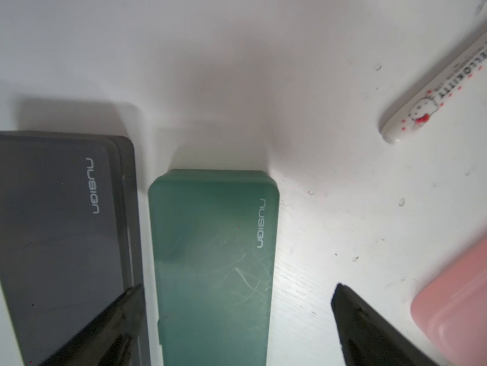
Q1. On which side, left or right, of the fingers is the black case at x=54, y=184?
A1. left

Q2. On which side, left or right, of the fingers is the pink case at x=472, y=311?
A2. right

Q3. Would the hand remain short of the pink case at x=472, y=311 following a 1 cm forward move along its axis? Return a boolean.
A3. true

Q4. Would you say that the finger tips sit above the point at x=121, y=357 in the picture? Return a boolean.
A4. true

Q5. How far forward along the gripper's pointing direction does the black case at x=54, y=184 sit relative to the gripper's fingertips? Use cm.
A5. 2.6

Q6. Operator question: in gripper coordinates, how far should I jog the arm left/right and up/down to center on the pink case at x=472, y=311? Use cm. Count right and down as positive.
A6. (16.6, 5.7)

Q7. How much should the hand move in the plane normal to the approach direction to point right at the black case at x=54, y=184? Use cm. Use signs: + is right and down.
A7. (-9.0, -4.0)

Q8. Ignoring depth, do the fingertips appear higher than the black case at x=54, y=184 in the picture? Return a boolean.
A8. false

